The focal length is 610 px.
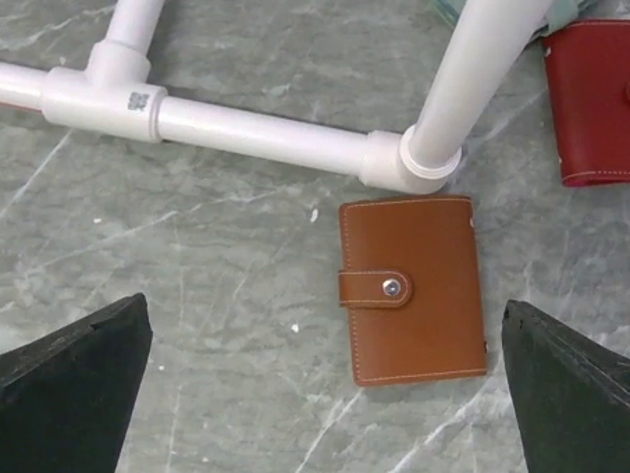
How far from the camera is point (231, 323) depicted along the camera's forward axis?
354mm

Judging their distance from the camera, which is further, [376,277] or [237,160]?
[237,160]

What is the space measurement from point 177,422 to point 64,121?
0.185 metres

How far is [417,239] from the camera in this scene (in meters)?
0.344

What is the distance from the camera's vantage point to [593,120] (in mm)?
355

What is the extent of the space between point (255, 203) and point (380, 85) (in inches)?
4.32

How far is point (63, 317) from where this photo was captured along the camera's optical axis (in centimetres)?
35.5

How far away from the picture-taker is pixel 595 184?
0.368 meters

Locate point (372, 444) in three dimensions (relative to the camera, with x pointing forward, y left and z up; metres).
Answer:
(0.340, -0.032, -0.117)

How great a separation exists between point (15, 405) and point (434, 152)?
242 millimetres

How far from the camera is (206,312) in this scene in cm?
35.5

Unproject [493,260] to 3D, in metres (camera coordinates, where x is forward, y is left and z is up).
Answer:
(0.360, -0.108, -0.015)

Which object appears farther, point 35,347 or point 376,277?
point 376,277

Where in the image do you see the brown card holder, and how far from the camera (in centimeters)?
[410, 288], 33.2 centimeters

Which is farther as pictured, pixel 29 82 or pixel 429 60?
pixel 429 60

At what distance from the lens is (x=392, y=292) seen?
332 millimetres

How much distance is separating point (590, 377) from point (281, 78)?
0.323 meters

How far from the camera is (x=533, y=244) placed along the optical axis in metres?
0.362
